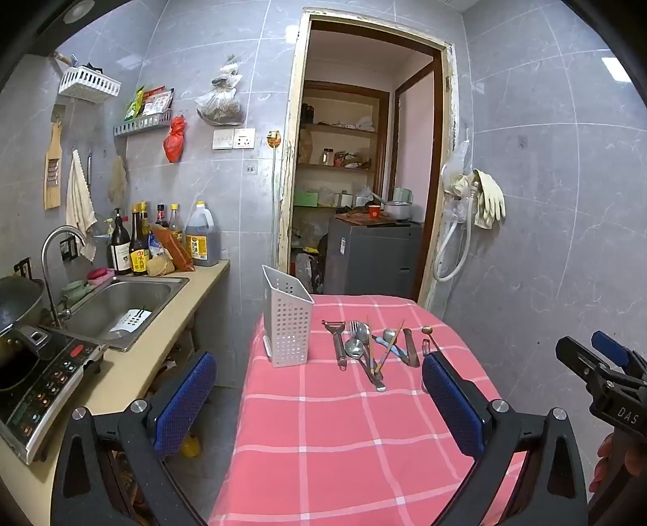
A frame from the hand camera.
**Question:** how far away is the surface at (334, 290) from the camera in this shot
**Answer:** 169.6 cm

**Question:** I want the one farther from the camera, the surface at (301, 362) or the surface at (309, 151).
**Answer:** The surface at (309, 151)

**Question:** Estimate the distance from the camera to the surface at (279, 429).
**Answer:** 30.5 cm

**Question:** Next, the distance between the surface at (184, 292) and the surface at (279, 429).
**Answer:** 53.2 cm

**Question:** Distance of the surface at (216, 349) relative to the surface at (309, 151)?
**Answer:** 181.8 cm

